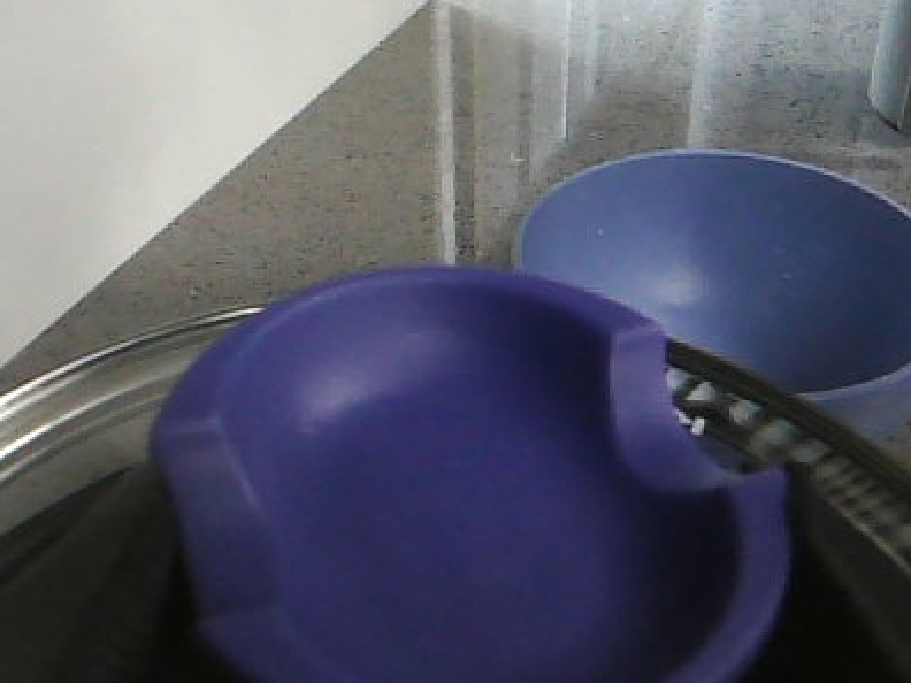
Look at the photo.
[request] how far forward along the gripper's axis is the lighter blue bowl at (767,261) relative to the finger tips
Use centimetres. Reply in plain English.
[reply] The approach depth from the fingertips to the lighter blue bowl at (767,261) is about 31 centimetres.
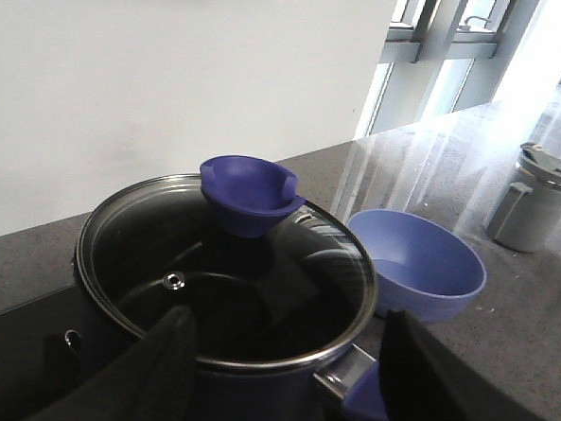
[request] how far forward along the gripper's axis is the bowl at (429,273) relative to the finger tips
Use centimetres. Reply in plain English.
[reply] The approach depth from the fingertips to the bowl at (429,273) is about 38 centimetres.
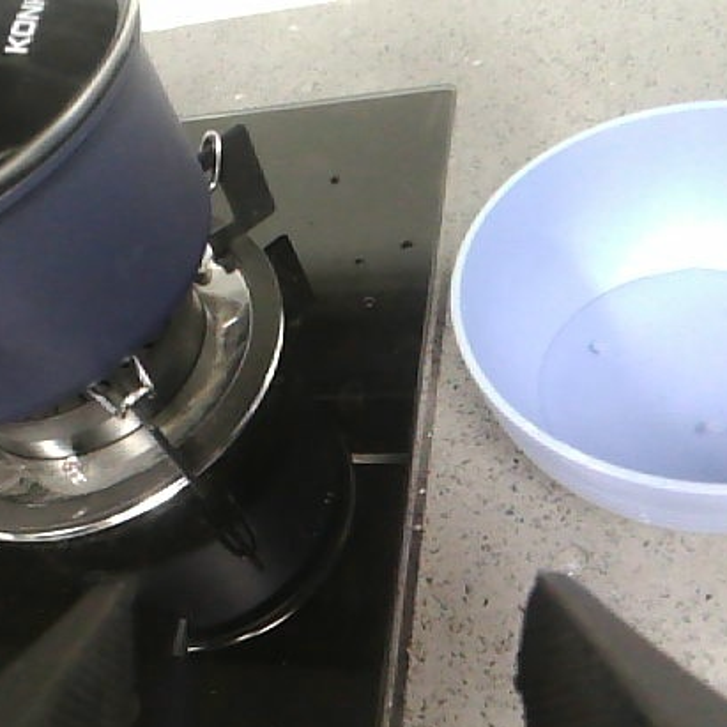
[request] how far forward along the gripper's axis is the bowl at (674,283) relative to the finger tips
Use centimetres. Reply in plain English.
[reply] The approach depth from the fingertips to the bowl at (674,283) is about 23 centimetres.
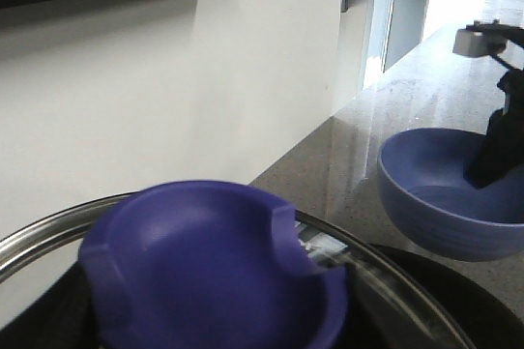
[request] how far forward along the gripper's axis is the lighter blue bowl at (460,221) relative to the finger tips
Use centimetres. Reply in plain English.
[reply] The approach depth from the fingertips to the lighter blue bowl at (460,221) is about 21 centimetres.
